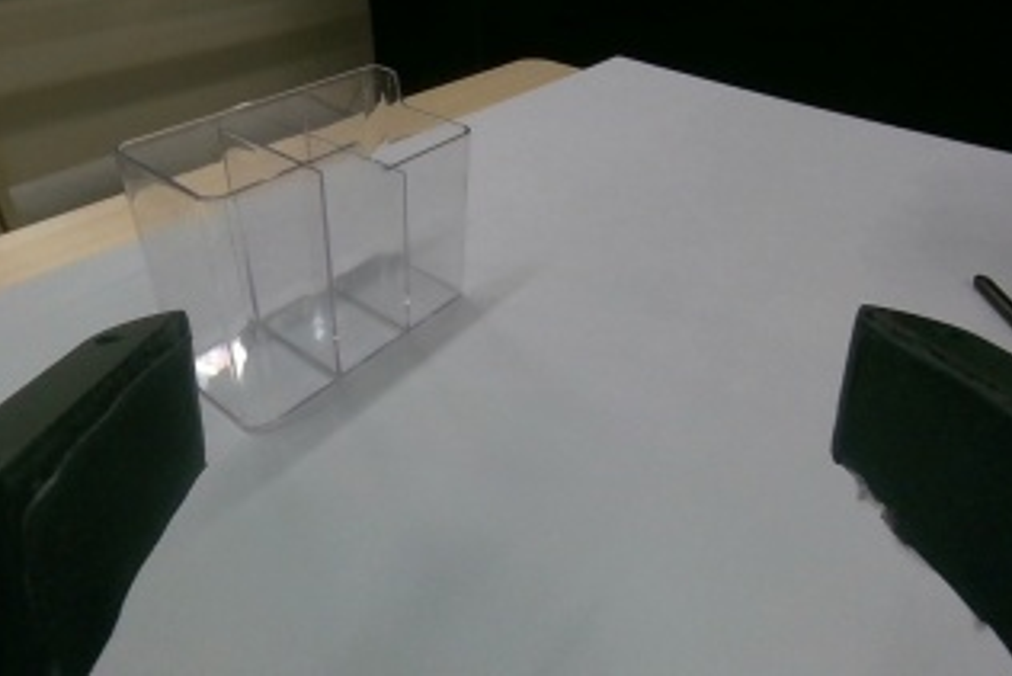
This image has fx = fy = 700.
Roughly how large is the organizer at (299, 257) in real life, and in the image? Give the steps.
Physical size ≈ 13.1 cm
Edges: (159, 295), (467, 197)
Size in the image = √((467 - 159)² + (295 - 197)²) = 323 px
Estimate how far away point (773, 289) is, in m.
0.35
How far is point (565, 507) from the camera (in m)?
0.24
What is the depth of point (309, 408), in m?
0.27
